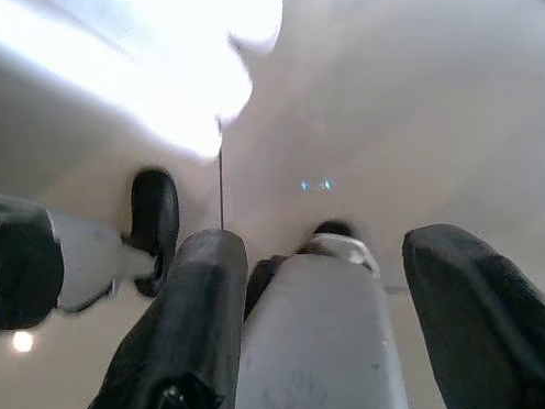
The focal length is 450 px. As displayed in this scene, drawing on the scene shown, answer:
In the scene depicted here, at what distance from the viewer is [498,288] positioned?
2.73 inches

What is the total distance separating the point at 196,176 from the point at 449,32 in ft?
1.220

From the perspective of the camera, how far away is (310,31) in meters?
0.554

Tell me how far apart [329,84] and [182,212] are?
27.4cm

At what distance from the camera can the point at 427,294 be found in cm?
9.0

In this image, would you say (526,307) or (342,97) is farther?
(342,97)

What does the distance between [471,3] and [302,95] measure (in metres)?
0.221

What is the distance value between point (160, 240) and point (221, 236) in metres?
0.530

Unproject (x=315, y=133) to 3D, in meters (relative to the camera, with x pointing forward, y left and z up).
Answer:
(0.582, -0.056, 0.092)

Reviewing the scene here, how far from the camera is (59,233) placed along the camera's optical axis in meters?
0.341

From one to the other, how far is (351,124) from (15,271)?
41.8 cm

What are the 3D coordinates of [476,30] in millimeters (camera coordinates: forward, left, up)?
(530, -240, 205)

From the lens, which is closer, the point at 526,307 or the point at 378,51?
the point at 526,307

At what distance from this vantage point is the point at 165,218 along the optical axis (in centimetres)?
59.7

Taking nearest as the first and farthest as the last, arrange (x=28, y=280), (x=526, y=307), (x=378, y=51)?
(x=526, y=307)
(x=28, y=280)
(x=378, y=51)

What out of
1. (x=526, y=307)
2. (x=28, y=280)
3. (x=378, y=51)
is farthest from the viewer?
(x=378, y=51)

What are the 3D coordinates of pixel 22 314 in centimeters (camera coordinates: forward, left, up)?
(30.3, 17.5, -7.7)

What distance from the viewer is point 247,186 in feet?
2.023

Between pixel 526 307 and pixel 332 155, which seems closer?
pixel 526 307

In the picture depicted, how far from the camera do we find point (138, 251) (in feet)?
1.775

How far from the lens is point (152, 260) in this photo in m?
0.575

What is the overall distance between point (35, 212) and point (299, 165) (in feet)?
1.149

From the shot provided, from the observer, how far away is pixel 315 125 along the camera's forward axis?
1.903ft
